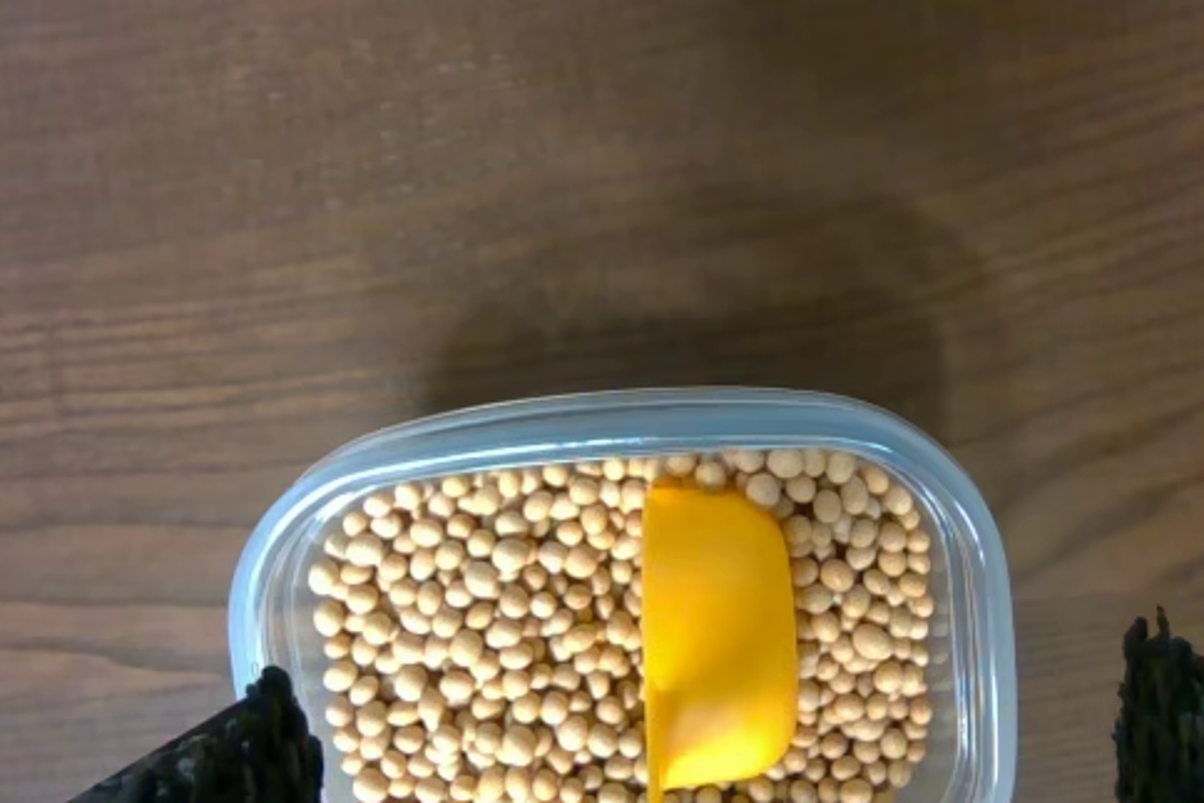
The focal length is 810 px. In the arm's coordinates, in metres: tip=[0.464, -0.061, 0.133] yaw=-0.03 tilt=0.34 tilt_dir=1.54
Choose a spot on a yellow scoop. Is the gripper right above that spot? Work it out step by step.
Yellow scoop: pixel (717, 582)
Spot straight below the gripper: (692, 585)
Gap right in the image ≈ 0.005 m
Gap up in the image ≈ 0.000 m
Image right, in the arm's axes = (cos(yaw), sin(yaw)) = (cos(-0.03), sin(-0.03)) = (1.000, -0.030)
Image up, in the arm's axes = (-sin(yaw), cos(yaw)) = (0.030, 1.000)
Move = gap right × image right + gap up × image up = 0.005 × (1.000, -0.030) + 0.000 × (0.030, 1.000) = (0.005, 0.000) m
Target = tip + move = (0.464, -0.061) + (0.005, 0.000) = (0.469, -0.061) m
Length of the move = √(0.005² + 0.000²) = 0.005 m
Lined up (within 0.02 m)? 0.005 < 0.02, so yes
